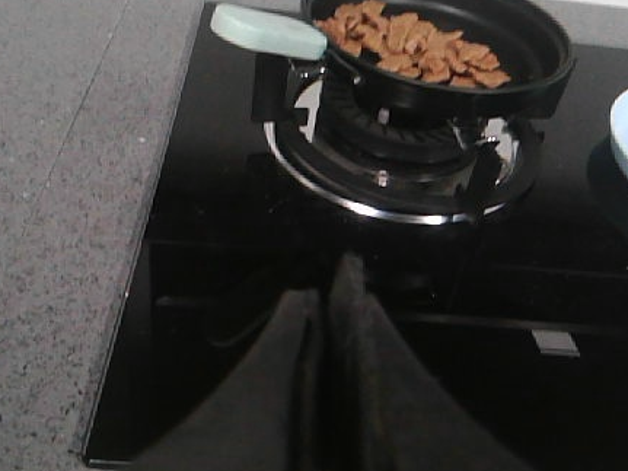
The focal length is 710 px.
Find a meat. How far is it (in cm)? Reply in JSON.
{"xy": [411, 48], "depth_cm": 42.8}
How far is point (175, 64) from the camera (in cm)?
51.9
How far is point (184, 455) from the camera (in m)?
0.068
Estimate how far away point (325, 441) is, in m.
0.100
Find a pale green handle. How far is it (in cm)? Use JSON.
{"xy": [263, 31], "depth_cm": 32.8}
